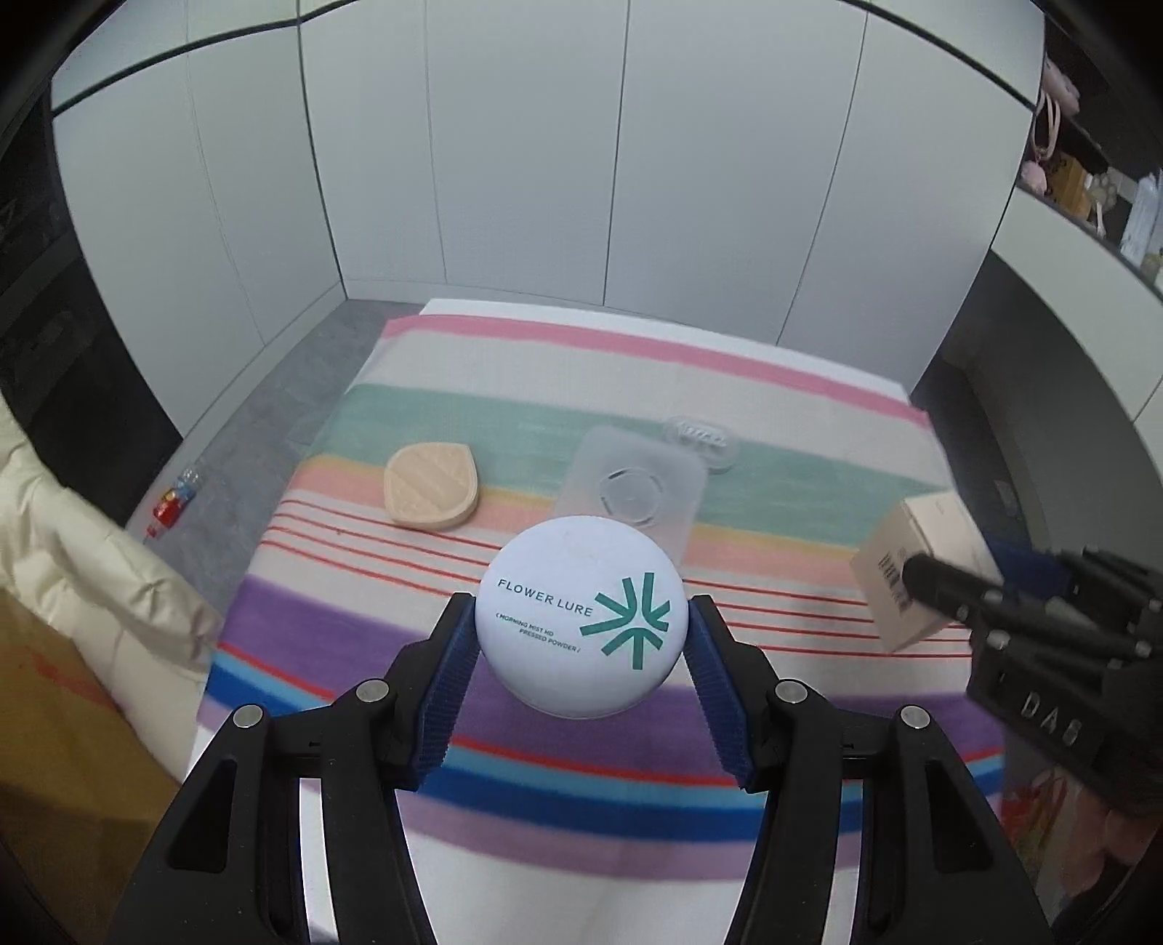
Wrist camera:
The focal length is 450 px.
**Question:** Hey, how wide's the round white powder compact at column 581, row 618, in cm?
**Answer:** It measures about 5.4 centimetres.

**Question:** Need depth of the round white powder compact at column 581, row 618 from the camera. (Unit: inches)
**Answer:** Depth: 4.2 inches.

